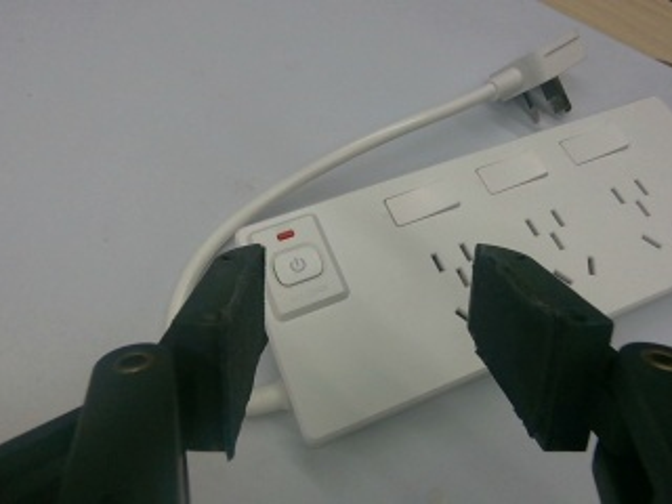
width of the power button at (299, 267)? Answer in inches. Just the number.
0.7
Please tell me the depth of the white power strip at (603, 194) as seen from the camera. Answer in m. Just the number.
0.192
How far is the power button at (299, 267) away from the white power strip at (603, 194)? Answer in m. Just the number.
0.133
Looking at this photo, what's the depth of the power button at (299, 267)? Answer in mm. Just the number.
172
